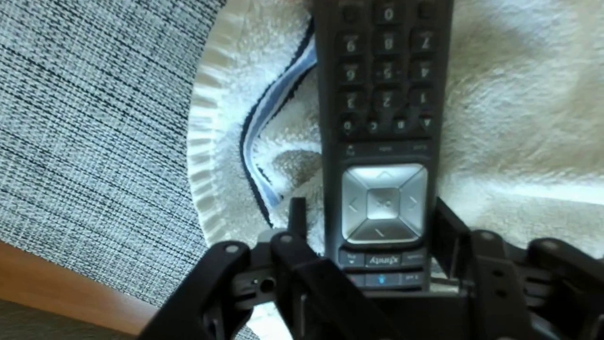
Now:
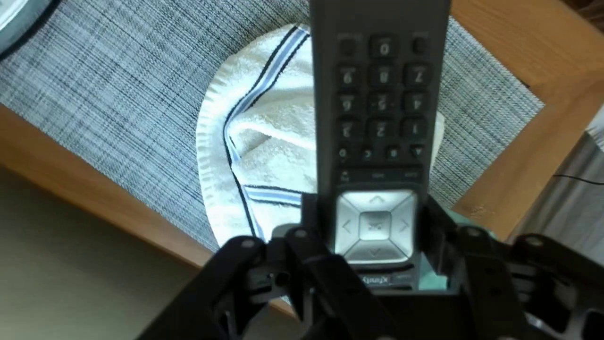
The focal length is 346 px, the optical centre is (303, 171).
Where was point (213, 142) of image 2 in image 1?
[225, 183]
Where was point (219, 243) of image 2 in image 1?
[261, 338]
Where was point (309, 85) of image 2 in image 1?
hidden
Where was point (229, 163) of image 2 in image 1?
[261, 209]
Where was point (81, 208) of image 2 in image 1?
[17, 306]
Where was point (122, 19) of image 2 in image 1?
out of view
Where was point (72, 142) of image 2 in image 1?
out of view
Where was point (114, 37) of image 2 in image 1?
out of view
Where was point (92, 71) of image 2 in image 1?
out of view
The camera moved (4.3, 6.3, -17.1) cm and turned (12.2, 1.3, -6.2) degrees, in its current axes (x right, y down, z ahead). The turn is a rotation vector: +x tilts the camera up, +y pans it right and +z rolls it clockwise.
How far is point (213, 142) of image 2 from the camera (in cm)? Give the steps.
Same point in image 1: (225, 183)
Lens distortion: small
Corrected for the turn = (225, 183) rotated by (-12.2, -1.3, 6.2) degrees = (209, 249)
Parallax in y = 249 - 142 = 107 px
Pixels from centre = 249 - 171 = 78 px
Depth = (focal length * move down - pixels from centre * move ahead) / parallax = (346 * 6.3 - 78 * (-17.1)) / 107 = (2179.8 - (-1333.8)) / 107 = 3513.6 / 107 = 32.8 cm
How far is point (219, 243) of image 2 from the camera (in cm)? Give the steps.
Same point in image 1: (261, 338)
Lens distortion: small
Corrected for the turn = (261, 338) rotated by (-12.2, -1.3, 6.2) degrees = (222, 435)
Parallax in y = 435 - 243 = 192 px
Pixels from centre = 435 - 171 = 264 px
Depth = (focal length * move down - pixels from centre * move ahead) / parallax = (346 * 6.3 - 264 * (-17.1)) / 192 = (2179.8 - (-4514.4)) / 192 = 6694.2 / 192 = 34.9 cm
